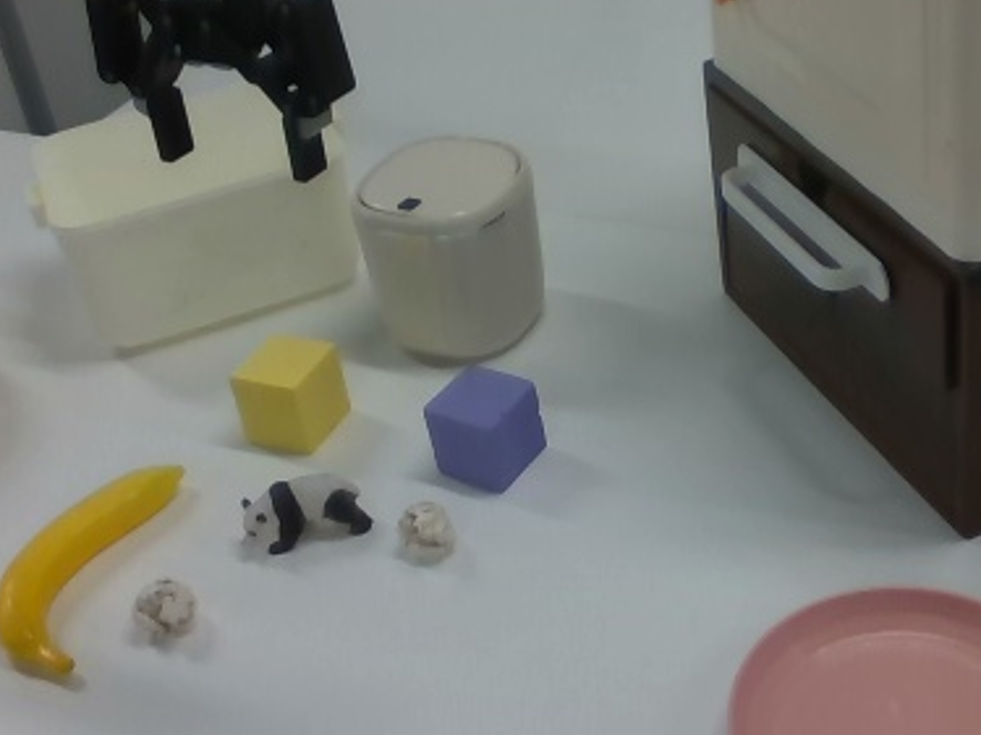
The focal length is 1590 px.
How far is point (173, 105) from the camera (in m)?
0.864
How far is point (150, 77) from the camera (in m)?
0.841
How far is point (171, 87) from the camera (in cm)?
86.2
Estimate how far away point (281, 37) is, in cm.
81.5
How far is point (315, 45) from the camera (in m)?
0.781
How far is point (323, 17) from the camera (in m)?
0.786
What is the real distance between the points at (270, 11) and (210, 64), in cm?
5.1
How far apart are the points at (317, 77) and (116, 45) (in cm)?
13.3
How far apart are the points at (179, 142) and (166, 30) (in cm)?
8.2
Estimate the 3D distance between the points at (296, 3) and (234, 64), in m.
0.053
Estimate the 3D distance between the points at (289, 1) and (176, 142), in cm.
14.1
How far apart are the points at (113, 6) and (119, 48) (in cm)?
2.3
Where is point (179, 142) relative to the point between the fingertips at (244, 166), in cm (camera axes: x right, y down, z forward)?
-3.9, -1.4, 1.6
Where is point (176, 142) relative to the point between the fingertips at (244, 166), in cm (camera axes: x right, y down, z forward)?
-4.0, -1.4, 1.4
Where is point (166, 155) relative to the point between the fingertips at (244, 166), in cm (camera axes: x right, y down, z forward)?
-4.5, -0.7, 1.0
